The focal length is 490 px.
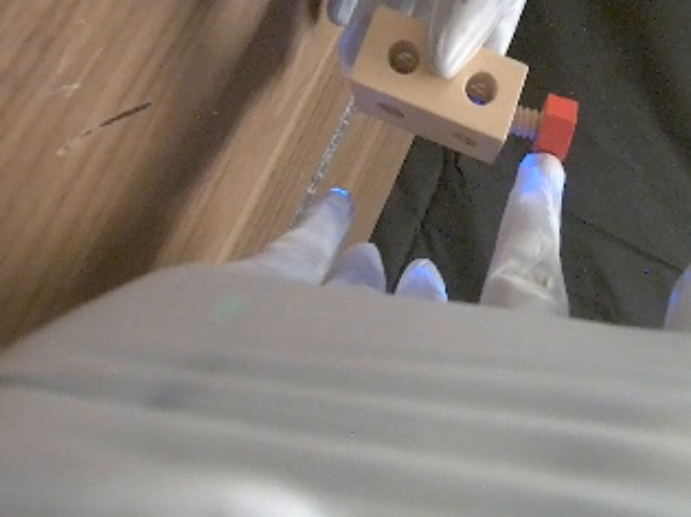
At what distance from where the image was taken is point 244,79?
24.9cm

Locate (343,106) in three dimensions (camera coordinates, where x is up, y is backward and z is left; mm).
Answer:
(107, -375, -1)

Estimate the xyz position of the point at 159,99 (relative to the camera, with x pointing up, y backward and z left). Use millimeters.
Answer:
(56, -205, 67)

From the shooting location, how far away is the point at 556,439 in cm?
5.8

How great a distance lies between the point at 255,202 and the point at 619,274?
49.4 cm

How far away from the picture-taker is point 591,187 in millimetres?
608

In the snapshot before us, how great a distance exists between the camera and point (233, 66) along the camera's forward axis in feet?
0.773

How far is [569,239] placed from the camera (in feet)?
1.968

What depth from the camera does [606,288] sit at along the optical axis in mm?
581

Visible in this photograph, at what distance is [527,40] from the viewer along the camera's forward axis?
2.166ft

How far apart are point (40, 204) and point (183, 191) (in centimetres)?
6.8

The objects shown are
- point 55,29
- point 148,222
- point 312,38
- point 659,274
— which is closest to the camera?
point 55,29

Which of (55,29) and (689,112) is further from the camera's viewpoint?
(689,112)

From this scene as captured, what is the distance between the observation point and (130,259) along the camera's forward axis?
0.761 ft

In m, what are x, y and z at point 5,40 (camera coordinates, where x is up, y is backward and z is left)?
(0.053, -0.148, 0.084)

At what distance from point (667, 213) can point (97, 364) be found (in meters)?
0.699

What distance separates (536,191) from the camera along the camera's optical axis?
14.3cm

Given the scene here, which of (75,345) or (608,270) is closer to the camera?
(75,345)

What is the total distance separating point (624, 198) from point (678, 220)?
0.083 m

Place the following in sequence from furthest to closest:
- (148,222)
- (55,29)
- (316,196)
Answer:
(316,196) > (148,222) > (55,29)

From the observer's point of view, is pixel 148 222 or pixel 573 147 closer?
pixel 148 222

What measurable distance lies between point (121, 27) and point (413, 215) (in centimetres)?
48.6

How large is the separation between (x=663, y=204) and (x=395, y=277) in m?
0.381
